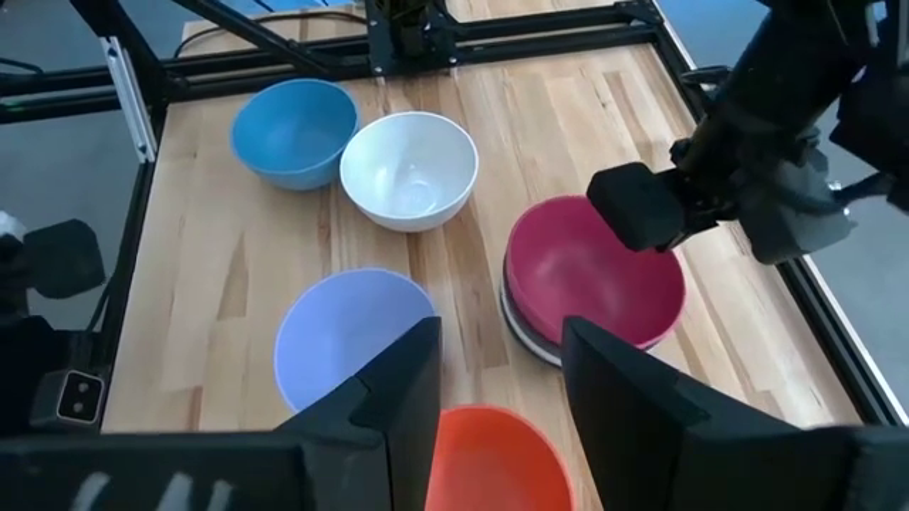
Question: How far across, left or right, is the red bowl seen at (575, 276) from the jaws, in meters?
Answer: right: 0.099 metres

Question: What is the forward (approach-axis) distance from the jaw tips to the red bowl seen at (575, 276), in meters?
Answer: about 0.318 metres

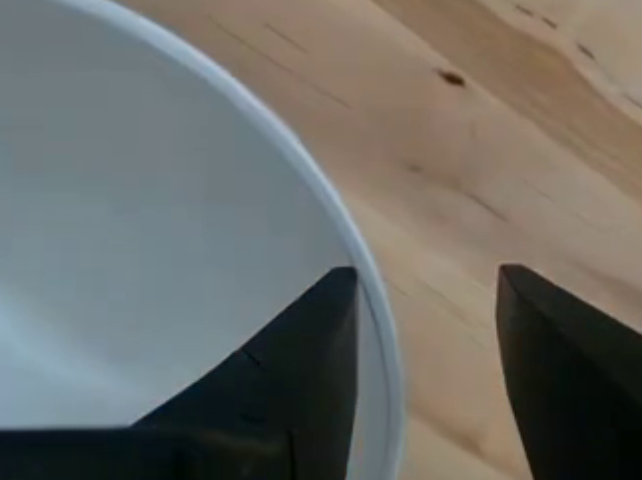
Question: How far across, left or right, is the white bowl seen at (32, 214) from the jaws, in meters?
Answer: left: 0.101 metres

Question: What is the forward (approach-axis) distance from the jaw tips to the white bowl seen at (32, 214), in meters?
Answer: about 0.060 metres

